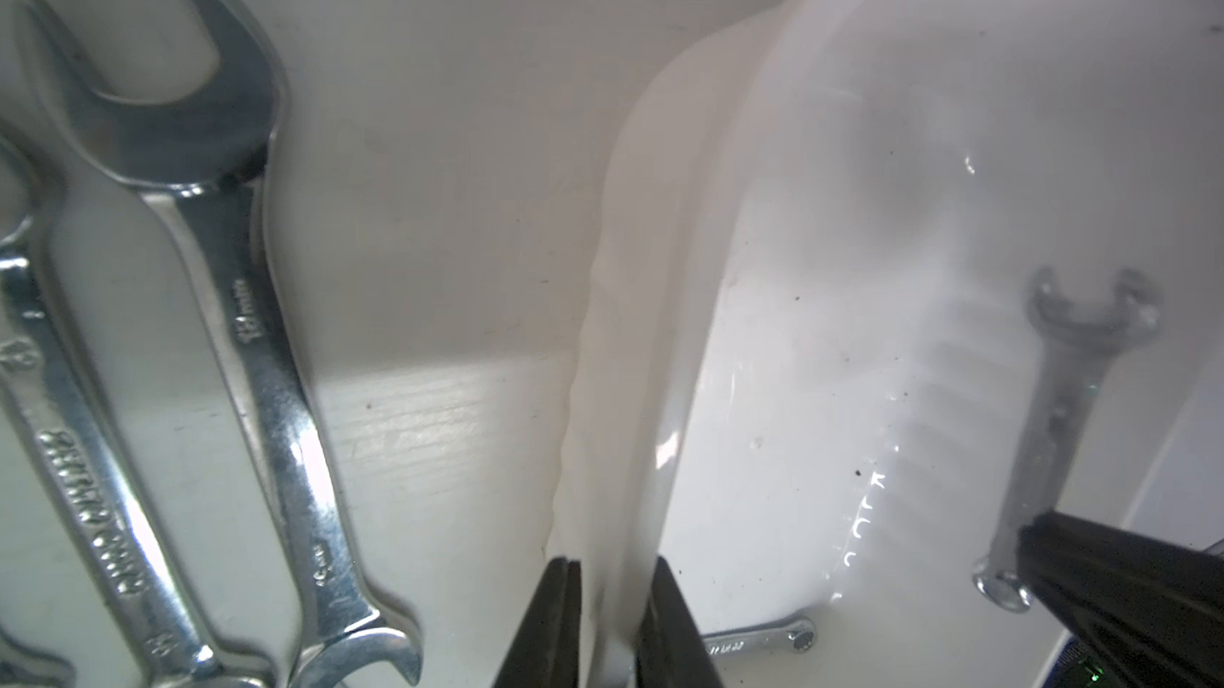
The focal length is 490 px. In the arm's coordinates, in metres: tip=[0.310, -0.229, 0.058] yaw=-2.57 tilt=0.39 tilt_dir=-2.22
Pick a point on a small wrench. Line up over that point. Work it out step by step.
Small wrench: pixel (789, 636)
Where the gripper would land: (552, 439)
Gap right in the image: about 0.095 m
Gap up in the image: about -0.110 m
Image right, in the arm's axes = (cos(yaw), sin(yaw)) = (cos(-2.57), sin(-2.57)) = (-0.841, -0.541)
Image up, in the arm's axes = (-sin(yaw), cos(yaw)) = (0.541, -0.841)
Move = gap right * image right + gap up * image up = 0.095 * (-0.841, -0.541) + (-0.110) * (0.541, -0.841) = (-0.139, 0.041) m
Target = tip + move = (0.310, -0.229) + (-0.139, 0.041) = (0.171, -0.188) m
Distance to move = sqrt((-0.139)^2 + 0.041^2) = 0.145 m
Lined up to begin with (within 0.02 m)? 0.145 >= 0.02, so no
